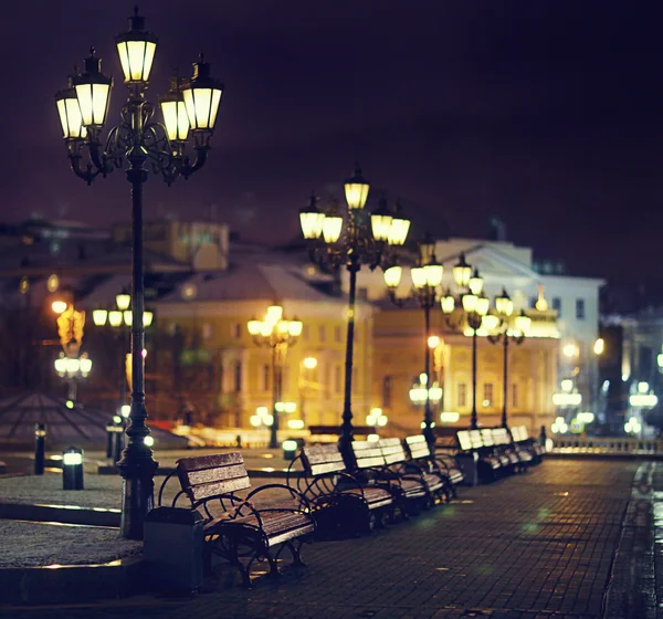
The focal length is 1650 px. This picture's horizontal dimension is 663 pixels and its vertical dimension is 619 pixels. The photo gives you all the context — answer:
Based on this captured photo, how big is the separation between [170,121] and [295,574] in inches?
190

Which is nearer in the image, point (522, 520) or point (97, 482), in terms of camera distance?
point (522, 520)

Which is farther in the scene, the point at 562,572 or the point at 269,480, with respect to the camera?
the point at 269,480

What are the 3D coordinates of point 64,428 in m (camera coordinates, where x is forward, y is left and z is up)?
(49.12, 7.97, -3.55)

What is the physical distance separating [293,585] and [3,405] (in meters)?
38.6

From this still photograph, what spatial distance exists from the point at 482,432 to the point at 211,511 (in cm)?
1457

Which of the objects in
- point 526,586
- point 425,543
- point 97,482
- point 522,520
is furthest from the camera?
point 97,482

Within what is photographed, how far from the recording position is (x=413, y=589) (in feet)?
46.1

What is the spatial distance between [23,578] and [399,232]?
14.4 metres

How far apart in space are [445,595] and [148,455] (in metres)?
3.54

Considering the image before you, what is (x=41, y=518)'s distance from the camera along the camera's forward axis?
60.8 feet

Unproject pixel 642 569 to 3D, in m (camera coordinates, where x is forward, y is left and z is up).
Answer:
(15.84, -2.99, -2.51)

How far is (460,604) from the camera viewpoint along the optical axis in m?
13.3

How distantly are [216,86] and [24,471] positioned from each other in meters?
16.0

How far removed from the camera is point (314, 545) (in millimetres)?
17609

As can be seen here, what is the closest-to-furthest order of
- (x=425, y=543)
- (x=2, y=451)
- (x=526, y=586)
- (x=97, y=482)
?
(x=526, y=586), (x=425, y=543), (x=97, y=482), (x=2, y=451)

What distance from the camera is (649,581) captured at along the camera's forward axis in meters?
15.0

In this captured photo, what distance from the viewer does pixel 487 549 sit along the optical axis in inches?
687

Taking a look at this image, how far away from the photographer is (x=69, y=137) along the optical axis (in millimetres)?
16625

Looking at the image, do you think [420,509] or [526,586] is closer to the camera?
[526,586]

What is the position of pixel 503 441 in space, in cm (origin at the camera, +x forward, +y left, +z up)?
(3622, -378, -291)

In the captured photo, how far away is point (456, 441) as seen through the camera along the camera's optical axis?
29531 mm

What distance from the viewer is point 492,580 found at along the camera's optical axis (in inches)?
581
